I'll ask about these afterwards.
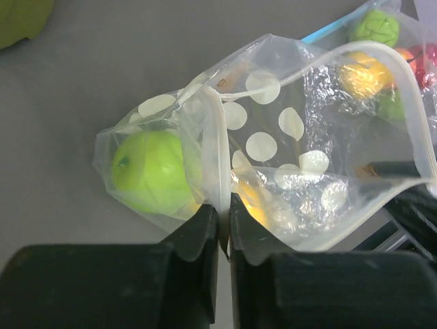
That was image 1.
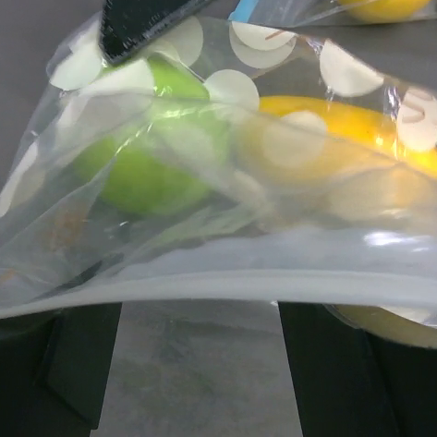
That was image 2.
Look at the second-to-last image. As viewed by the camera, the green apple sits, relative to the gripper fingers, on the left.
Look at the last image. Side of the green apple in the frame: left.
